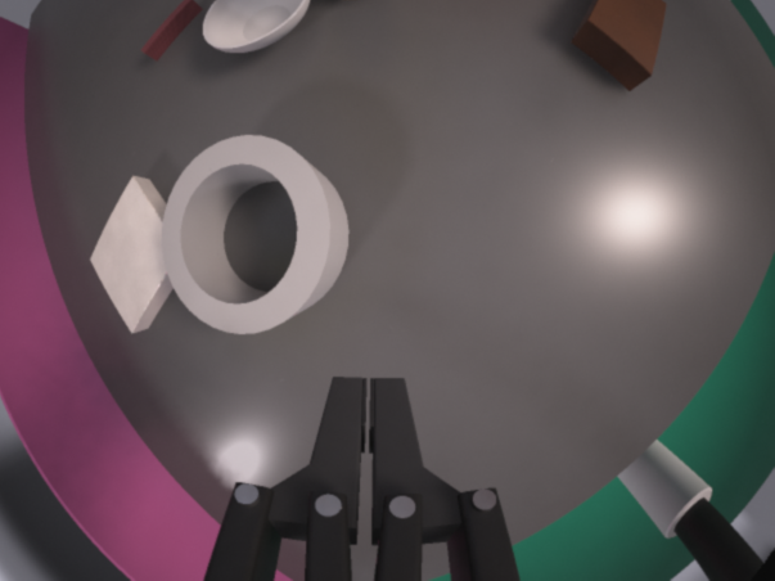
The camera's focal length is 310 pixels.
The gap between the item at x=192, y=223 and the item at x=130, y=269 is 0.2 in.
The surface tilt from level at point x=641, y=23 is 0 degrees.
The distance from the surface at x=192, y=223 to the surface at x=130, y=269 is 3.6 in.
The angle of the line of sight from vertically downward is 8 degrees.
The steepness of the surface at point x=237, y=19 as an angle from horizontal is 35 degrees.
